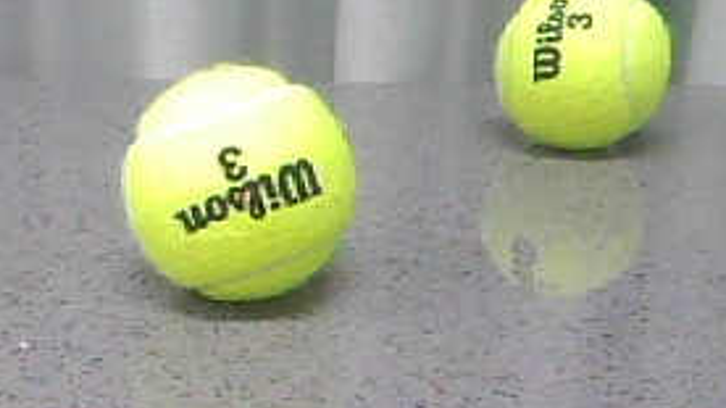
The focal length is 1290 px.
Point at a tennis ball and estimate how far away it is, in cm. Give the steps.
Position in the image: (240, 161)
Opposite edges: (239, 67), (239, 298)
Apparent size = 298 - 67 = 231 px
Real size ≈ 6.6 cm
Distance from the camera = focal length * real size / apparent size = 1290 * 6.6 / 231 = 36.9 cm
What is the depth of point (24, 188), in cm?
48.5
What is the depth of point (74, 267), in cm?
41.3
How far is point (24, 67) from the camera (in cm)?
66.0
